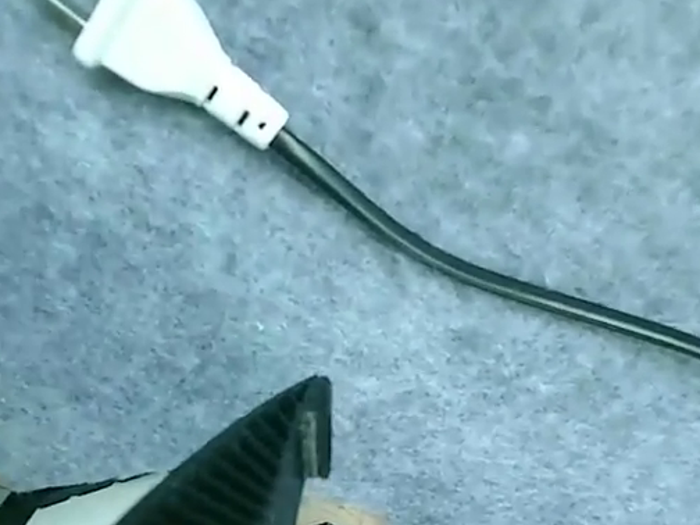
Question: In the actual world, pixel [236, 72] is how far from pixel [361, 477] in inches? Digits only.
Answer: 4.4

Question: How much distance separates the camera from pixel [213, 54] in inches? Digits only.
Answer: 4.6

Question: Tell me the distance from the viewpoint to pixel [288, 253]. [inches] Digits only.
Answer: 5.6

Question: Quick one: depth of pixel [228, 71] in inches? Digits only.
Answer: 4.6

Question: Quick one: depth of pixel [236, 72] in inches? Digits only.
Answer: 4.7

